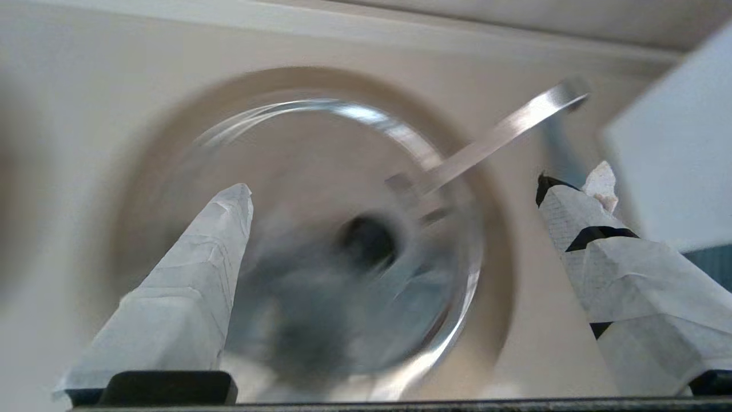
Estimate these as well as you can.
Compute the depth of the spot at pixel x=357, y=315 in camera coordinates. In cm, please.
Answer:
26.6 centimetres
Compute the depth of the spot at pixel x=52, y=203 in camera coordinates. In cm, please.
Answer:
25.6 centimetres
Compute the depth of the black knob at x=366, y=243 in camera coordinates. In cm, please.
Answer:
28.7 centimetres
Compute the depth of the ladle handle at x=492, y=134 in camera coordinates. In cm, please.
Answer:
34.4 centimetres
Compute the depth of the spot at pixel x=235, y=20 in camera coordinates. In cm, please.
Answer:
32.2 centimetres
